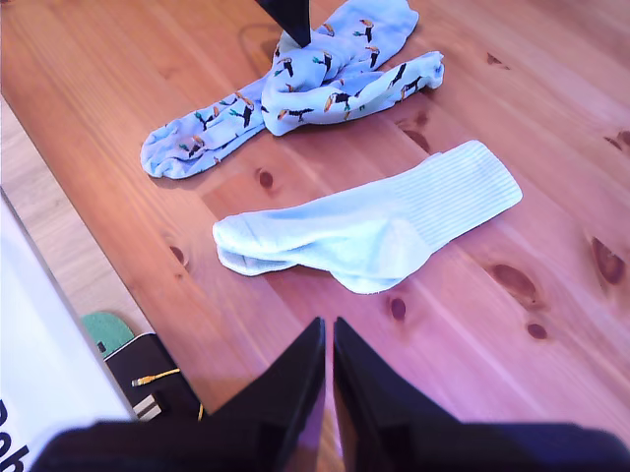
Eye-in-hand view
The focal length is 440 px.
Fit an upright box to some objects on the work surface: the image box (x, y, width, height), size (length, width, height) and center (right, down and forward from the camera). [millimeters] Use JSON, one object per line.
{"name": "white sock", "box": [214, 141, 308, 152], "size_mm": [233, 78, 70], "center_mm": [52, -9, 329]}

